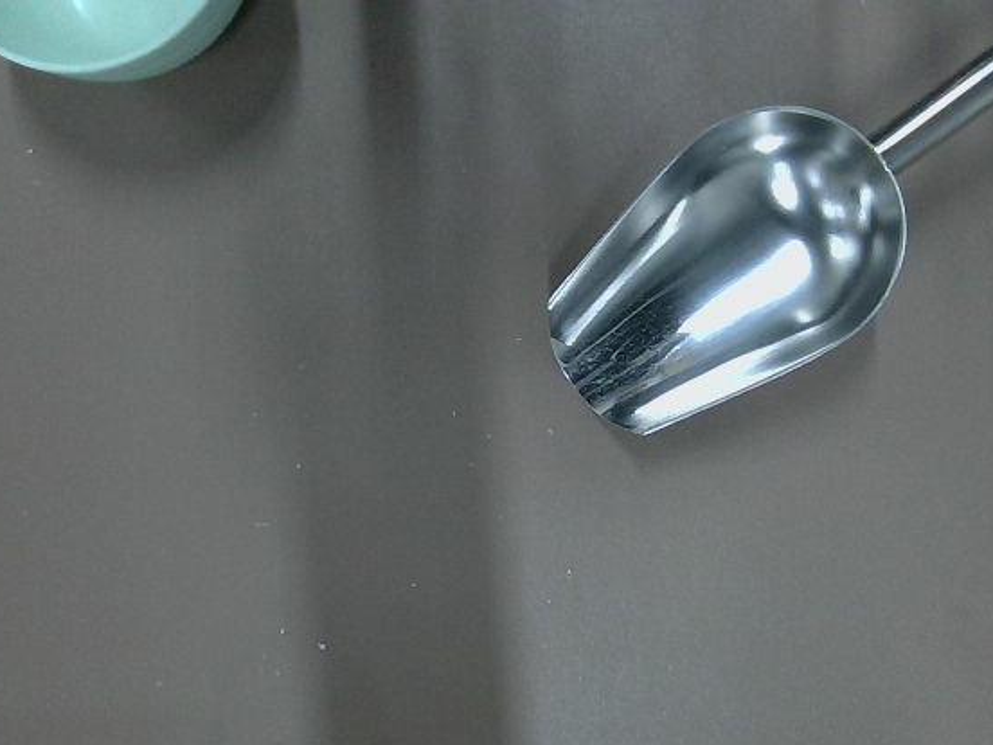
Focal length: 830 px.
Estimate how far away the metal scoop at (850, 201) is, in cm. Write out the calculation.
True size ≈ 7.7 cm
Opposite edges: (759, 110), (902, 253)
Size in pixels = √((902 − 759)² + (253 − 110)²) = 202 px
Depth = focal length × true size / size in pixels = 830 × 7.7 / 202 = 31.6 cm
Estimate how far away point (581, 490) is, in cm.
37.2
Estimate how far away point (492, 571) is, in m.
0.376
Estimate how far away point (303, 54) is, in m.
0.371
